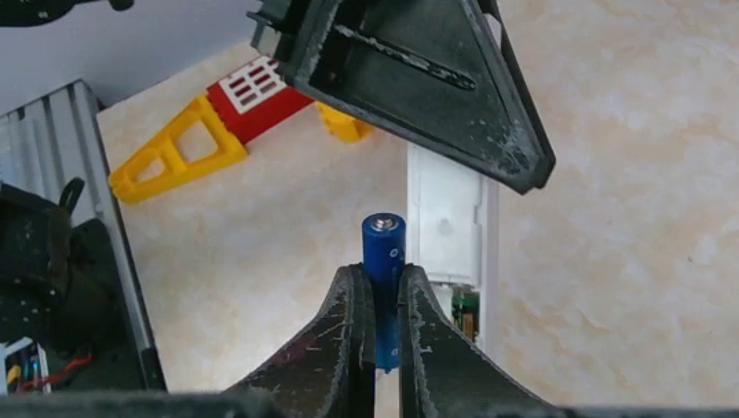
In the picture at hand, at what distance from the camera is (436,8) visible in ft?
0.606

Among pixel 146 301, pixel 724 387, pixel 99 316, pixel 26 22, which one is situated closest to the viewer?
pixel 26 22

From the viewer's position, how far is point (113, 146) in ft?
2.068

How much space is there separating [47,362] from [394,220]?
469 millimetres

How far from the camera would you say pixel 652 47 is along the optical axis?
1.765ft

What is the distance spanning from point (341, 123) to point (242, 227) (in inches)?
5.07

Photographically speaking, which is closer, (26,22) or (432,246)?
(432,246)

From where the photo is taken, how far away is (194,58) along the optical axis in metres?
0.736

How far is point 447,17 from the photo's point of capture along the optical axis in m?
0.184

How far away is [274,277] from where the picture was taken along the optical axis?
50.7cm

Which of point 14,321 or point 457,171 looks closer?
point 457,171

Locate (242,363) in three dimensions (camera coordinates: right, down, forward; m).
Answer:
(-0.098, 0.121, 0.473)

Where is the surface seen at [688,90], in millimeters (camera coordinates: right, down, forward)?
(282, -105, 506)

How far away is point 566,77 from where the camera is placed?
1.783 ft

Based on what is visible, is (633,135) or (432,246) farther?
(633,135)

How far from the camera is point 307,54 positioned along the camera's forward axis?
0.190m

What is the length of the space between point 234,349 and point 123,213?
0.194m

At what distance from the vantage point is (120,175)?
1.917ft

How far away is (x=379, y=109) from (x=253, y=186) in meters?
0.381

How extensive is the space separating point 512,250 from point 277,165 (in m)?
0.235

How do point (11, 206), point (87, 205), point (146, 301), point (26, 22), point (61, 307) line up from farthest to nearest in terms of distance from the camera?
point (87, 205) > point (146, 301) > point (61, 307) > point (11, 206) > point (26, 22)

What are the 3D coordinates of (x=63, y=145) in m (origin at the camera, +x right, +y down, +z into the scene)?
(-0.322, -0.068, 0.645)

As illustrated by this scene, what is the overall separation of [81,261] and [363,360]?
20.35 inches
